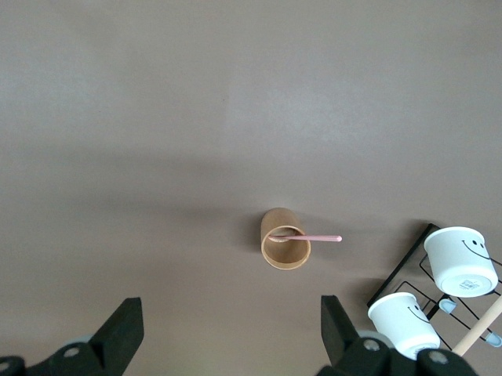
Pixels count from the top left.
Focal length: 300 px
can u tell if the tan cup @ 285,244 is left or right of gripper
Right, judging by the image.
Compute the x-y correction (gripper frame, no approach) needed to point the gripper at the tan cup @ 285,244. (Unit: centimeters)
Move 7.5 centimeters to the right and 8.9 centimeters down.
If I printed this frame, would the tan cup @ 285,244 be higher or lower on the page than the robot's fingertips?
In the frame, the tan cup @ 285,244 appears higher than the robot's fingertips.
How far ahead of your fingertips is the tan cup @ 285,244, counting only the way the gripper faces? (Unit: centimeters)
It's 39.5 centimeters.
